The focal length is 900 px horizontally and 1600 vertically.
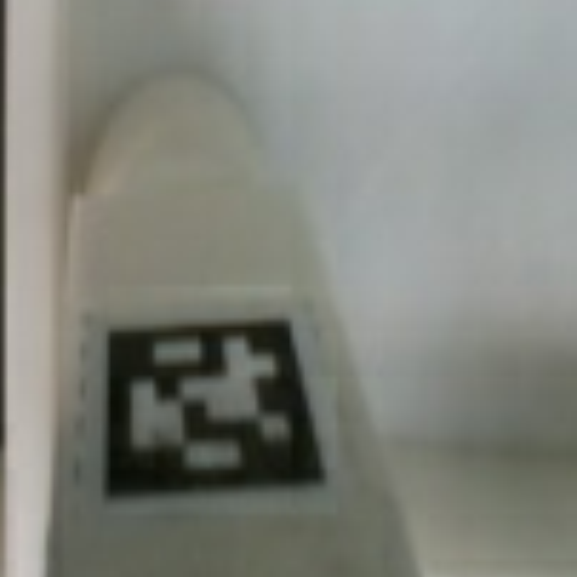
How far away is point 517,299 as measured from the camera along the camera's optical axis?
0.160 m

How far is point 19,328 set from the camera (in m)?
0.123

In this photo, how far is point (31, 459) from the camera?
0.127 m

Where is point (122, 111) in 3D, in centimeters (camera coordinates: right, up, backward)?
(-2.6, 1.6, -14.1)

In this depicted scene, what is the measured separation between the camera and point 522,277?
159 millimetres

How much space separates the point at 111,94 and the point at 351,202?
4.1cm

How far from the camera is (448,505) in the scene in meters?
0.153

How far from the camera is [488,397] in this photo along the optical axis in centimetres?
16.3

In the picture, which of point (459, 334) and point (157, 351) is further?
point (459, 334)

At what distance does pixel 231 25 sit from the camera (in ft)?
0.468

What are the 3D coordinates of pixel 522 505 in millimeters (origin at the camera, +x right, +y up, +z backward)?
(38, -20, -156)

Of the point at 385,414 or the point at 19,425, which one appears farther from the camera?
the point at 385,414

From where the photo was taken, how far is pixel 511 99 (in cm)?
15.2

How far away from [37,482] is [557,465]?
9.1cm

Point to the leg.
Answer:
(214, 454)

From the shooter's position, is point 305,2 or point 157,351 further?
point 305,2

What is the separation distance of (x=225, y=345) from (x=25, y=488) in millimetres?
53

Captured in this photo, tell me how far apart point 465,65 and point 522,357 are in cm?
3.2
